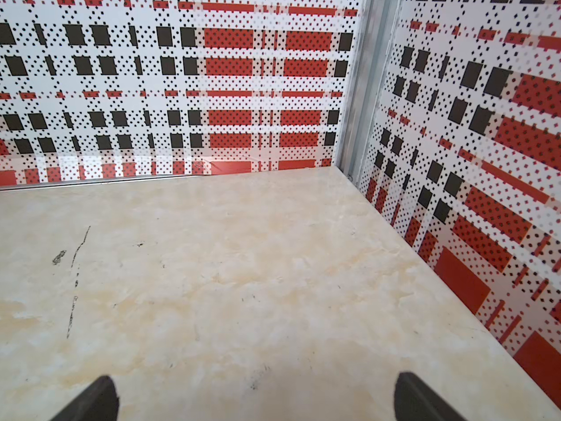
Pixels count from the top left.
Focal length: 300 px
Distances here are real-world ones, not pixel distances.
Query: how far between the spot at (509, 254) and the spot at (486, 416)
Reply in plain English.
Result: The distance separating the spot at (509, 254) and the spot at (486, 416) is roughly 0.152 metres.
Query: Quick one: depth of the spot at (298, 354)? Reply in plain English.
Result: Along the camera's viewing axis, the spot at (298, 354) is 0.228 metres out.
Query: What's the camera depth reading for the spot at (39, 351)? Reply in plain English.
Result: Judging by eye, the spot at (39, 351) is 0.207 metres from the camera.
